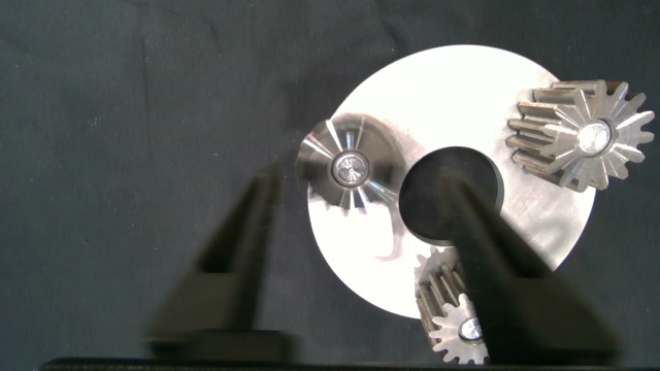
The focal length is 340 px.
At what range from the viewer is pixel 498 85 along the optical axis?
5.78 inches

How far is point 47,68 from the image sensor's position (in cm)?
15.3

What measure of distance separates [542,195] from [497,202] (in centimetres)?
2.0

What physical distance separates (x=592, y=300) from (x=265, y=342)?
0.20 meters

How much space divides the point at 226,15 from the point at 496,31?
120 mm

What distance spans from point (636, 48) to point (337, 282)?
178 mm

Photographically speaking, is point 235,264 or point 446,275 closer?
point 235,264

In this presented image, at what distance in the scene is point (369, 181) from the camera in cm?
15.1

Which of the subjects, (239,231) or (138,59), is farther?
(138,59)

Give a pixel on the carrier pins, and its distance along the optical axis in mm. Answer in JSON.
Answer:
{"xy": [599, 130], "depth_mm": 123}

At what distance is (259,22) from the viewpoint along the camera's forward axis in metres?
0.15

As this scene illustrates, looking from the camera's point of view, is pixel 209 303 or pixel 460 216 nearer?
pixel 209 303

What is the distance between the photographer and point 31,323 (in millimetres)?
191

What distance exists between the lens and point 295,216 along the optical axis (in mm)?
171

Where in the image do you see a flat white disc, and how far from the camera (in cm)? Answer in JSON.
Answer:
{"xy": [536, 223], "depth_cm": 16.4}

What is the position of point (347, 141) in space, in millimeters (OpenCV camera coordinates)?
(7, -19, 147)

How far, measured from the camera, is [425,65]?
0.15 m

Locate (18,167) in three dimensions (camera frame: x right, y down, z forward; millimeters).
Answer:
(-156, -9, 166)

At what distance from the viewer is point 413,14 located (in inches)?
5.74
